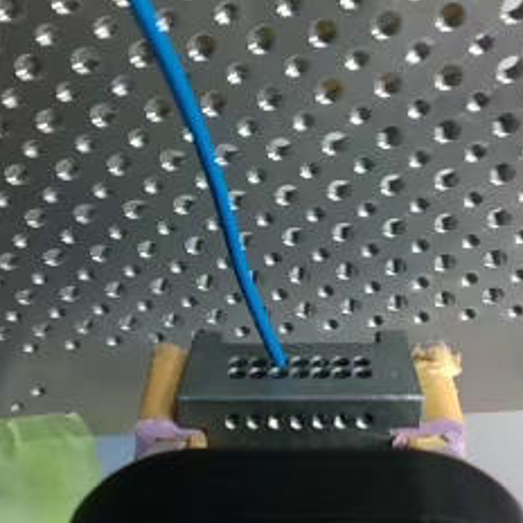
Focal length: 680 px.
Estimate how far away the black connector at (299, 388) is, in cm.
10.8
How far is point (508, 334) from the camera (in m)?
0.30
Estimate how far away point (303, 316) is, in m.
0.30
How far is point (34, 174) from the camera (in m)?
0.26
